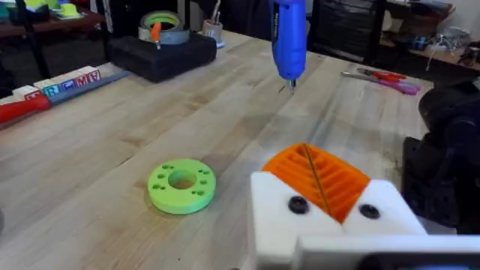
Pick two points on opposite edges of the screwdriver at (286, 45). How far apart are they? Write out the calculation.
Real span ≈ 4.2 cm
Opposite edges: (272, 46), (305, 45)
Span in the image = √((305 − 272)² + (46 − 45)²) = 33 px
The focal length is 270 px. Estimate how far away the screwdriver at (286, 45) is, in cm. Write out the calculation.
Depth = focal length × real span ÷ span in the image = 270 × 4.2 ÷ 33 = 34.4 cm
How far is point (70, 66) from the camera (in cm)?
260.5
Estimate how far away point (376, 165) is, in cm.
46.6
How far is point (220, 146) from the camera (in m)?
0.464
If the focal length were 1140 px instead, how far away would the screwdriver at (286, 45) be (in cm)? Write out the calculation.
Depth = focal length × real span ÷ span in the image = 1140 × 4.2 ÷ 33 = 145.1 cm
